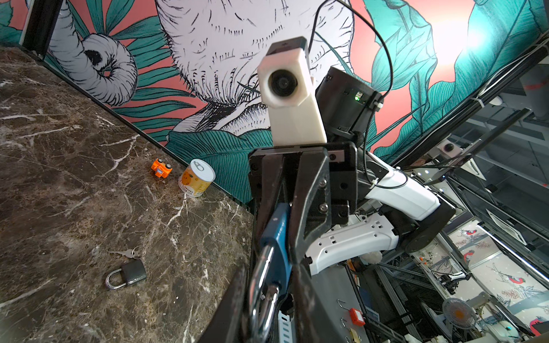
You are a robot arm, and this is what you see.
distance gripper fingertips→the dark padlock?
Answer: Around 0.316 m
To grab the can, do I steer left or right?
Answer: Left
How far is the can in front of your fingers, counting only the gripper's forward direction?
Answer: Around 0.365 m
